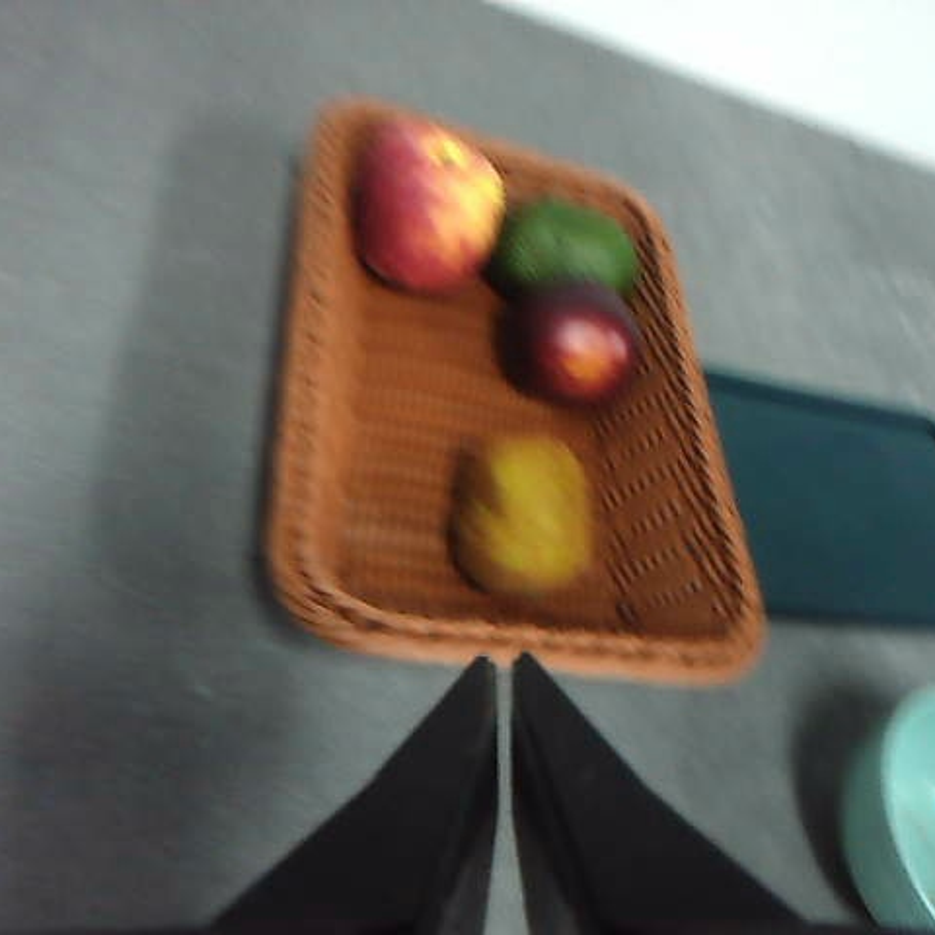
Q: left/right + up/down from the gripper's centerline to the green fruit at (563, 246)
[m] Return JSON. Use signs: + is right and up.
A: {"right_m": 0.03, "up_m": 0.02}
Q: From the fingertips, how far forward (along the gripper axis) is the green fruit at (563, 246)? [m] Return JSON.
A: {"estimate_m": 0.35}
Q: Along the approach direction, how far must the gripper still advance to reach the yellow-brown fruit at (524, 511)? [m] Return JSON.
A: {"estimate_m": 0.21}
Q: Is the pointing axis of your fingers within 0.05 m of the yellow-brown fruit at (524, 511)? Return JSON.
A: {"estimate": false}
